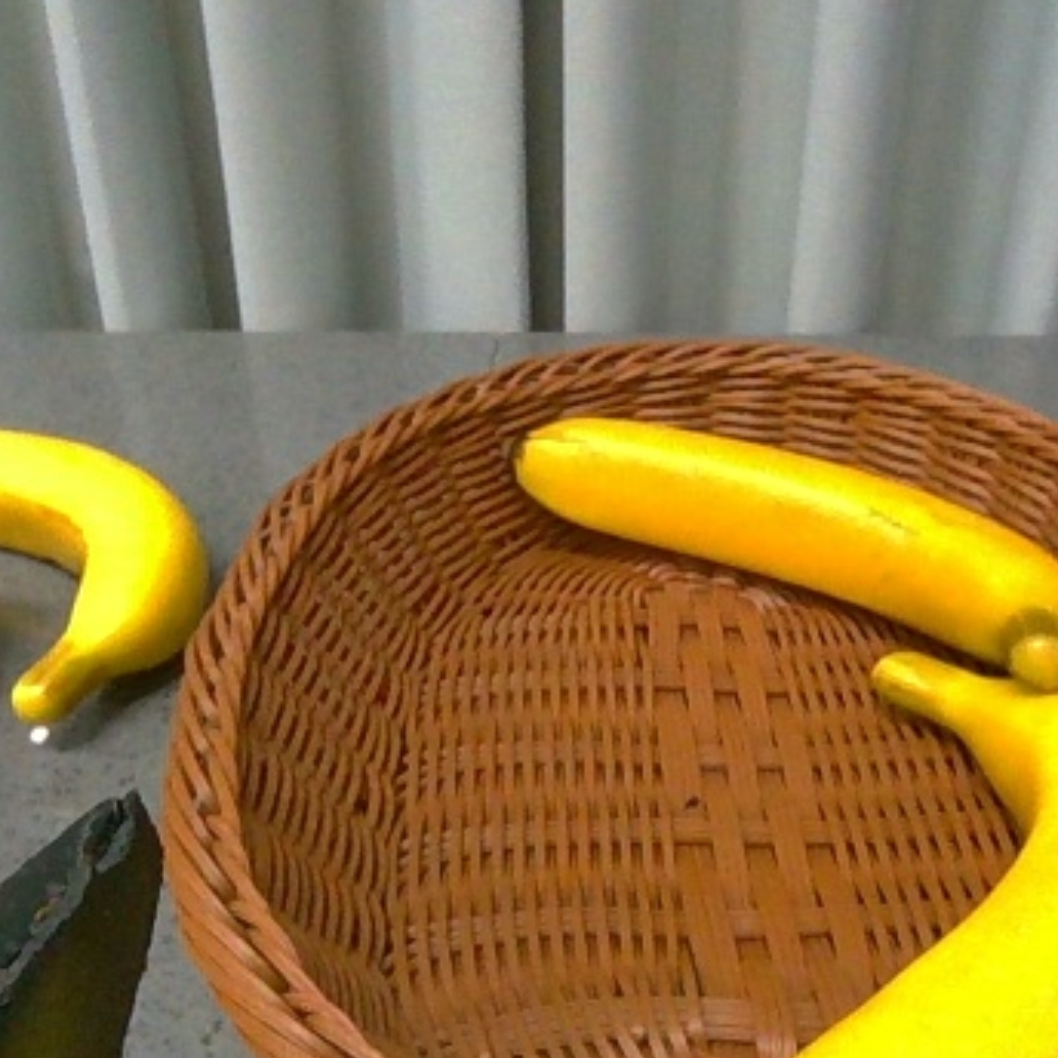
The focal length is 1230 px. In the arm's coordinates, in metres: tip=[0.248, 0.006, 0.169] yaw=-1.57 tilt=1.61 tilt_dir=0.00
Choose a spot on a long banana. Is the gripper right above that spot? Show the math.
Long banana: at (976, 991)
Going straight down, the gripper lands: below the picture
Gap right in the picture ≈ 0.073 m
Gap up in the picture ≈ 0.082 m
Picture right, in the arm's axes = (cos(yaw), sin(yaw)) = (cos(-1.57), sin(-1.57)) = (0.001, -1.000)
Picture up, in the arm's axes = (-sin(yaw), cos(yaw)) = (1.000, 0.001)
Move = gap right × picture right + gap up × picture up = 0.073 × (0.001, -1.000) + 0.082 × (1.000, 0.001) = (0.082, -0.073) m
Goal = tip + move = (0.248, 0.006) + (0.082, -0.073) = (0.330, -0.067) m
Distance to move = √(0.082² + (-0.073)²) = 0.110 m
Lined up (within 0.02 m)? 0.110 ≥ 0.02, so no
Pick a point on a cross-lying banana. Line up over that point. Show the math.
Cross-lying banana: at (791, 533)
Going straight down, the gripper lands: below the picture
Gap right in the picture ≈ 0.074 m
Gap up in the picture ≈ 0.263 m
Picture right, in the arm's axes = (cos(yaw), sin(yaw)) = (cos(-1.57), sin(-1.57)) = (0.001, -1.000)
Picture up, in the arm's axes = (-sin(yaw), cos(yaw)) = (1.000, 0.001)
Move = gap right × picture right + gap up × picture up = 0.074 × (0.001, -1.000) + 0.263 × (1.000, 0.001) = (0.263, -0.074) m
Goal = tip + move = (0.248, 0.006) + (0.263, -0.074) = (0.511, -0.068) m
Distance to move = √(0.263² + (-0.074)²) = 0.273 m
Lined up already (within 0.02 m)? 0.273 ≥ 0.02, so no
